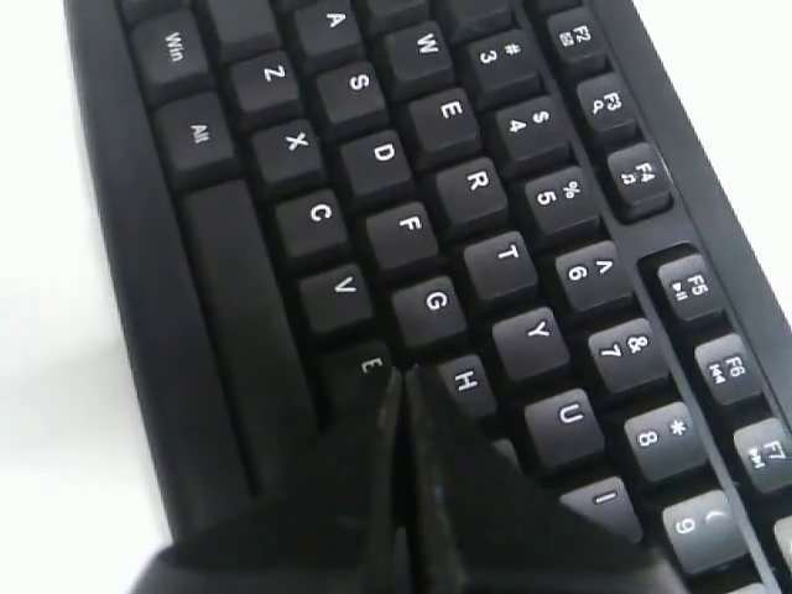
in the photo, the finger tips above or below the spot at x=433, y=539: Above
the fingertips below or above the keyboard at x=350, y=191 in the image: Below
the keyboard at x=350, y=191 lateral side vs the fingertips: Left
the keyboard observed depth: 6 inches
